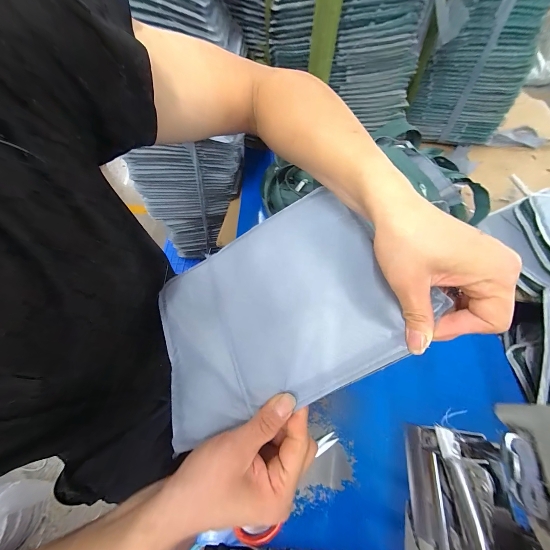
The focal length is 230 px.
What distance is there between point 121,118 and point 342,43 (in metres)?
0.498

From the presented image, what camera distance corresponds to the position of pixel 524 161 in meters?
0.727

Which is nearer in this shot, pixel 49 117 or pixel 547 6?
pixel 49 117

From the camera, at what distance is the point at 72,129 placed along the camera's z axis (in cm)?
18.8

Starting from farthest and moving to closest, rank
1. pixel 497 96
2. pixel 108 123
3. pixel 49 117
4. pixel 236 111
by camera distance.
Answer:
pixel 497 96 > pixel 236 111 > pixel 108 123 > pixel 49 117

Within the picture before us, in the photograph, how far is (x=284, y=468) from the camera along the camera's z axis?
0.625 ft

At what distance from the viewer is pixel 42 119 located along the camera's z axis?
0.171m

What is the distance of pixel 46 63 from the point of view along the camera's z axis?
16.0 cm

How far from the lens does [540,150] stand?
73.6cm

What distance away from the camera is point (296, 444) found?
201 millimetres

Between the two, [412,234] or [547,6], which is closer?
[412,234]

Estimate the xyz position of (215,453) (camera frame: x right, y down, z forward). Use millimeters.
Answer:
(-49, 145, 191)

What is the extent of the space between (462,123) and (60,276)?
38.42 inches

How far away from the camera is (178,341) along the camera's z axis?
0.292m

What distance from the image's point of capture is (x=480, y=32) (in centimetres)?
52.2

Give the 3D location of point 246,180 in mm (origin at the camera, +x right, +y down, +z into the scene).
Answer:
(-97, -319, 792)

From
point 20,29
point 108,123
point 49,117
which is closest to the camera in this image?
point 20,29

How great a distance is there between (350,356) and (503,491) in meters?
0.149

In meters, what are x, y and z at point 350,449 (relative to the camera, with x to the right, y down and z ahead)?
(0.127, 0.294, 0.394)

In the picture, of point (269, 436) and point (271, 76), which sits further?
point (271, 76)

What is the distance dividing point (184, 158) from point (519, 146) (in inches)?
39.95

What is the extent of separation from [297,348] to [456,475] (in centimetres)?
15.2

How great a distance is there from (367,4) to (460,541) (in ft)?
2.428
